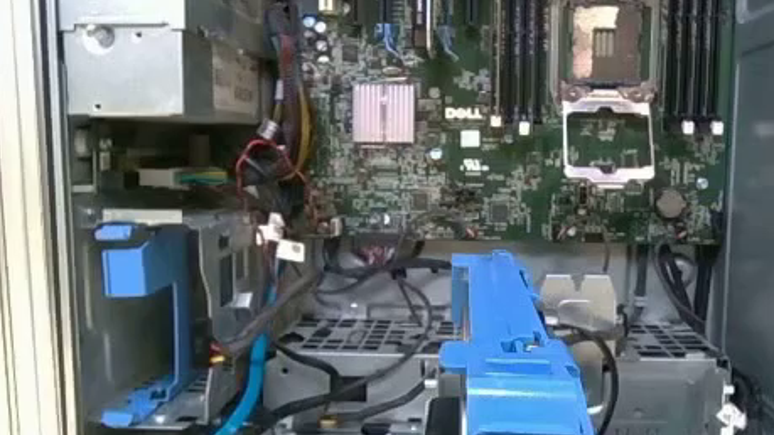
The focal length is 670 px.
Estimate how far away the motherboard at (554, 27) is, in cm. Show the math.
Actual span ≈ 30.7 cm
Edge pixels: (302, 27), (729, 27)
Span in the image = 729 - 302 = 427 px
Depth = focal length × actual span / span in the image = 670 × 30.7 / 427 = 48.2 cm
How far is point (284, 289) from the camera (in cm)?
45.5
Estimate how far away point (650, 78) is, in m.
0.48
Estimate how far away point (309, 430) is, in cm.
41.4
